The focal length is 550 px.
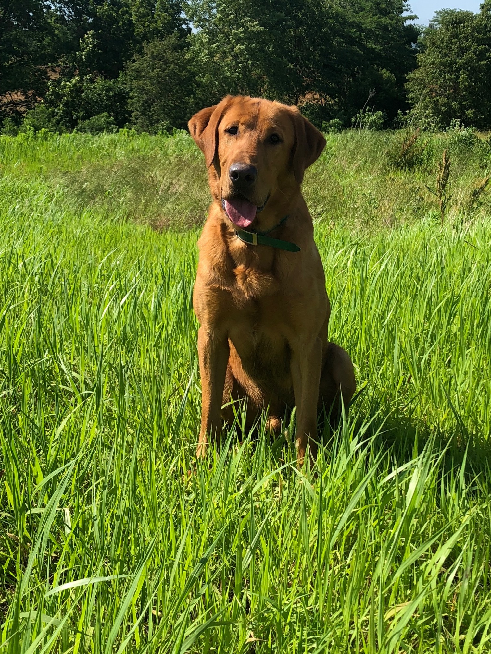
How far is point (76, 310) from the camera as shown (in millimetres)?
2738

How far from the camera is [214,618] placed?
1.12 meters

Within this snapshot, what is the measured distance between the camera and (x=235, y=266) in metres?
2.19

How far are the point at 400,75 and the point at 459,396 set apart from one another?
46.3 m

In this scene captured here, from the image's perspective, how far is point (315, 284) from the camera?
2205mm

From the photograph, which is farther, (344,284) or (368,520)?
(344,284)

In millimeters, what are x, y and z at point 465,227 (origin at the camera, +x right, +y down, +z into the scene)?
(1996, -905, 4941)

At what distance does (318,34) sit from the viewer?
127ft

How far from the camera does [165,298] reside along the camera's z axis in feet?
9.98

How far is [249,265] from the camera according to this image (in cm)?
216

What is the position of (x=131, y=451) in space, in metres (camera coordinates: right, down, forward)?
(-0.42, 0.46, 2.02)

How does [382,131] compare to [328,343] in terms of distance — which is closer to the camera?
[328,343]

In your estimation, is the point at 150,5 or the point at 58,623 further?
the point at 150,5

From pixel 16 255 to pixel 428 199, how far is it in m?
5.78

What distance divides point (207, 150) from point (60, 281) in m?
1.36

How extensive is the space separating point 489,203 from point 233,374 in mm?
5205

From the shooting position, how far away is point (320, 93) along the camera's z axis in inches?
1473

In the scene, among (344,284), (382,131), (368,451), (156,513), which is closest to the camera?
(156,513)

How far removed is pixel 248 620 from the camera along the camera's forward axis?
1.27m

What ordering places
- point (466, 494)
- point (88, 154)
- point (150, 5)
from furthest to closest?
point (150, 5)
point (88, 154)
point (466, 494)

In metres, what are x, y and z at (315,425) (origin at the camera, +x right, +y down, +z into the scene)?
(0.29, 0.40, 2.24)

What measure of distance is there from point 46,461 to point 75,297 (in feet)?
4.52

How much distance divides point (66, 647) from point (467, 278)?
2926mm
